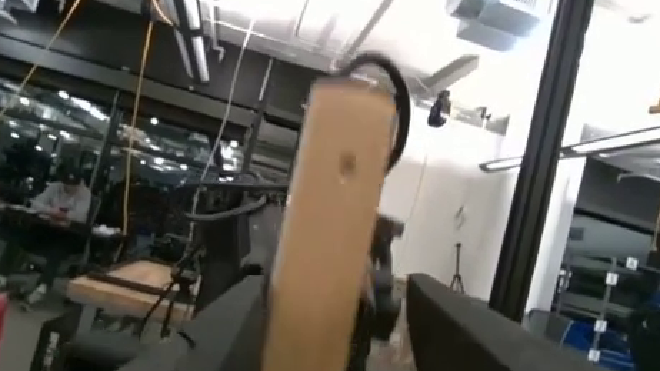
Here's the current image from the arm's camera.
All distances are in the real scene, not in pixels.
1. dist pixel (x=437, y=157) to pixel (x=490, y=109)?
0.7 m.
2. dist pixel (x=415, y=186) to pixel (x=153, y=294)?
3.4 m.
3. dist pixel (x=319, y=40) to pixel (x=423, y=343)?
4.4 m.
